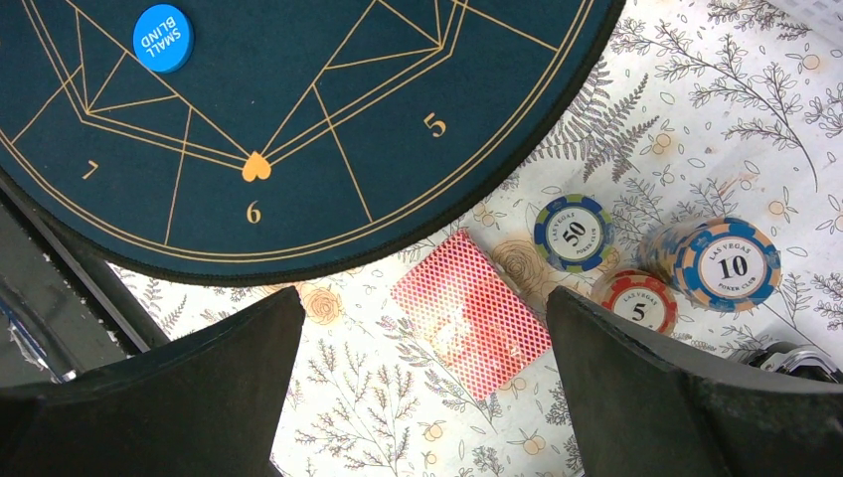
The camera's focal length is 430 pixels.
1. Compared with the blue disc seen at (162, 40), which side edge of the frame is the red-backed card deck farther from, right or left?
left
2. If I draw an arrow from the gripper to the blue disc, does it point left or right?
left
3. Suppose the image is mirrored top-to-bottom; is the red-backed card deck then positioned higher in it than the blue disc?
yes
